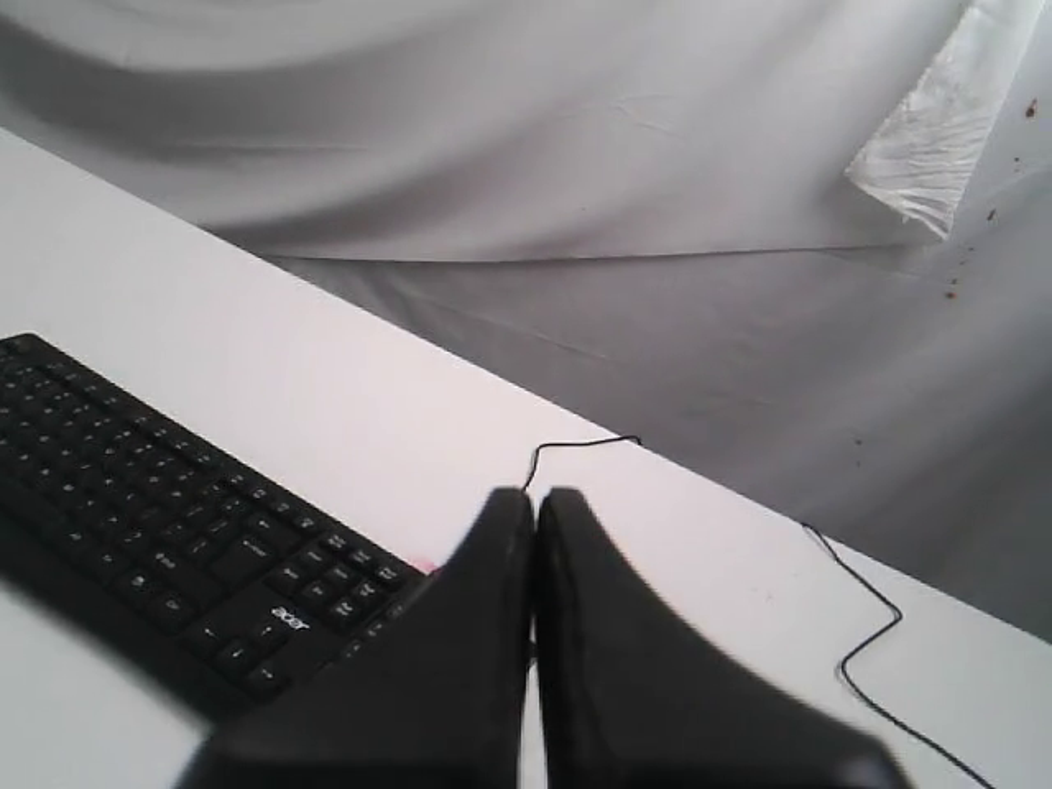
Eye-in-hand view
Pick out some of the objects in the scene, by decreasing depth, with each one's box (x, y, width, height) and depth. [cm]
gray fabric sheet: [0, 0, 1034, 261]; 126.3 cm
gray fabric sheet: [276, 189, 776, 450]; 118.9 cm
black keyboard: [0, 335, 422, 385]; 43.4 cm

